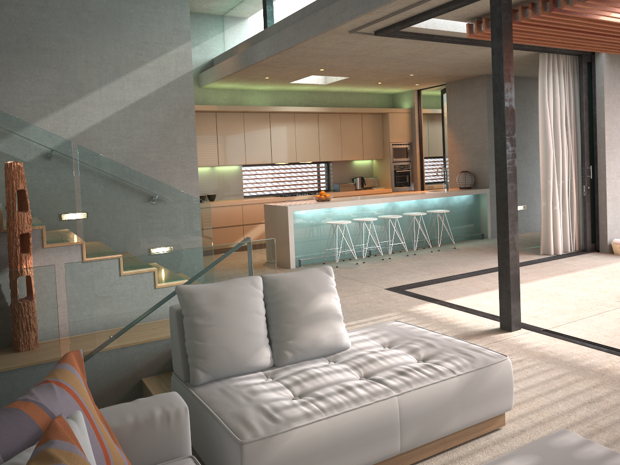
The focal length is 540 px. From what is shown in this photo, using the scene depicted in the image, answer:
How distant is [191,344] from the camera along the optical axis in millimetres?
2750

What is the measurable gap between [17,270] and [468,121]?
8.61m

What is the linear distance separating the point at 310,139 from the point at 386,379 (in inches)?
316

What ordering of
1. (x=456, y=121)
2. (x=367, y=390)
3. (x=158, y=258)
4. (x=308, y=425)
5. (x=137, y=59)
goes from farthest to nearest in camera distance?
(x=456, y=121), (x=137, y=59), (x=158, y=258), (x=367, y=390), (x=308, y=425)

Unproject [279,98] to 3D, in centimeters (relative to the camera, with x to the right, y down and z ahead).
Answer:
(-59, -262, 1035)

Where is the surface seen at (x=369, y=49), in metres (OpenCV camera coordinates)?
(0.78, -2.40, 6.87)

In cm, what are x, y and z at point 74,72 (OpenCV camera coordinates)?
(-273, -186, 609)

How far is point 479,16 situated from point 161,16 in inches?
150

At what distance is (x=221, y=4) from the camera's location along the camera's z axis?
29.4 ft

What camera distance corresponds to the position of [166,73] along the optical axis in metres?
6.61

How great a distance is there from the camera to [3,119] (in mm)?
4654

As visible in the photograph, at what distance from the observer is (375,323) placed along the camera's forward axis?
196 inches

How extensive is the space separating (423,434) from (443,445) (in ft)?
0.68

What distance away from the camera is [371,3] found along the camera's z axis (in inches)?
199

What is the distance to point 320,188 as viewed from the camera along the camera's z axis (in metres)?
11.2

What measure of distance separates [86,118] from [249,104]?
4251 mm

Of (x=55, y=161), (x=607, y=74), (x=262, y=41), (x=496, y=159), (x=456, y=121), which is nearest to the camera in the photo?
(x=496, y=159)

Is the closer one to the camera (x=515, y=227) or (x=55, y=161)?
(x=515, y=227)

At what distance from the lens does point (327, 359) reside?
10.2 feet

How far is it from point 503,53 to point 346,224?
156 inches

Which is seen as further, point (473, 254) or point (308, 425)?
point (473, 254)

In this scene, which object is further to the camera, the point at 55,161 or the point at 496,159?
the point at 55,161

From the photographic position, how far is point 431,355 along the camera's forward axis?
119 inches
